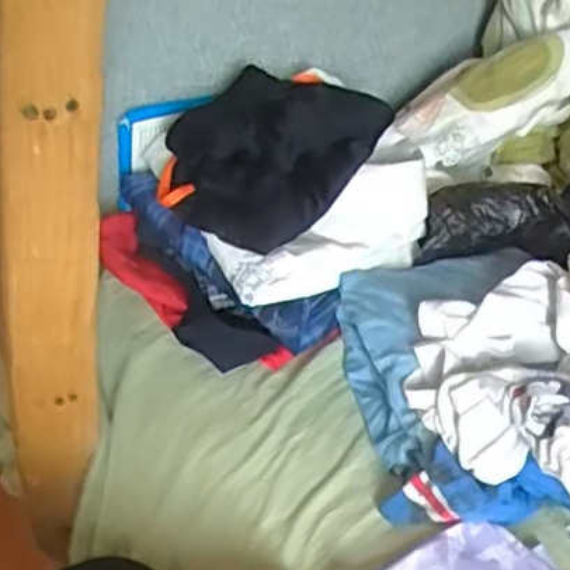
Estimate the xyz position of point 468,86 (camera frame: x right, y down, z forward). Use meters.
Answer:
(0.199, -0.216, 0.879)

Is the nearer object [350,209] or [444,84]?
[350,209]

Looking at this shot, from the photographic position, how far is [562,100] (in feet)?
2.935

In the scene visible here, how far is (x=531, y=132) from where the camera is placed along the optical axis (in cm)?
92.9

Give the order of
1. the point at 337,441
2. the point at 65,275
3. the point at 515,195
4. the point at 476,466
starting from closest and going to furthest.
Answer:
1. the point at 65,275
2. the point at 476,466
3. the point at 337,441
4. the point at 515,195

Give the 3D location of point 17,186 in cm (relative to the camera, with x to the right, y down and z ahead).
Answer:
(-17.1, -6.3, 52.5)

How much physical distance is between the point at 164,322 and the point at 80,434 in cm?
14.5

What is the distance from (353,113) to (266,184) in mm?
140

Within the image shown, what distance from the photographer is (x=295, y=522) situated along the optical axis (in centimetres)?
65.5

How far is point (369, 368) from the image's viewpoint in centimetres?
75.3

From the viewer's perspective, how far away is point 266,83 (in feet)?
2.732

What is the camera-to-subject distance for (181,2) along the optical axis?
0.815 metres

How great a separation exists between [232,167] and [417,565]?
1.227 ft

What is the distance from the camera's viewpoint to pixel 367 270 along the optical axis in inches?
31.07

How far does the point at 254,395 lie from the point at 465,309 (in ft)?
0.660

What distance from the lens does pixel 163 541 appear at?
660 mm

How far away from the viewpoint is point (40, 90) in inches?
18.90

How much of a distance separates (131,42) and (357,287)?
1.090ft

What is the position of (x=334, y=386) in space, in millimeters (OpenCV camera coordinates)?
(46, 94, 760)

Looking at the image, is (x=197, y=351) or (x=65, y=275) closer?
(x=65, y=275)

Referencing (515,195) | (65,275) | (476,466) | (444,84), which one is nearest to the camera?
(65,275)

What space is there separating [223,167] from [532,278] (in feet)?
0.976
